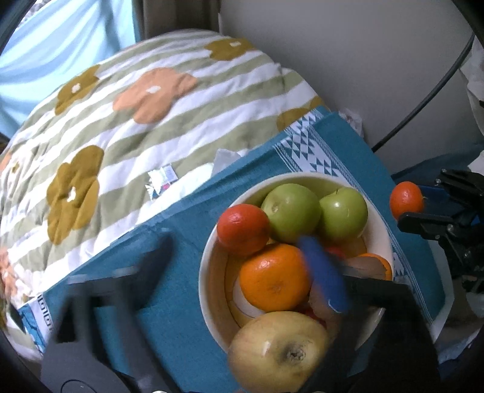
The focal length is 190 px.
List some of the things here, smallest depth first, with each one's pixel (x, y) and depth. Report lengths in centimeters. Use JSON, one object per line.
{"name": "orange fruit", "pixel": [388, 276], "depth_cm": 11.1}
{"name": "orange fruit", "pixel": [277, 277], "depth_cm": 11.5}
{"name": "white bowl", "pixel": [218, 316], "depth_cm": 11.9}
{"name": "orange fruit", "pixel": [243, 229], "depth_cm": 12.1}
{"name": "green apple", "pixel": [293, 210], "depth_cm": 13.7}
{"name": "green apple", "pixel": [344, 215], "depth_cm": 14.0}
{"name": "blue tablecloth", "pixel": [321, 141], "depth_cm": 23.2}
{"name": "white plastic wrapper", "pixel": [160, 180], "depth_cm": 39.1}
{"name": "white plastic wrapper", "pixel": [354, 120], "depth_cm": 63.6}

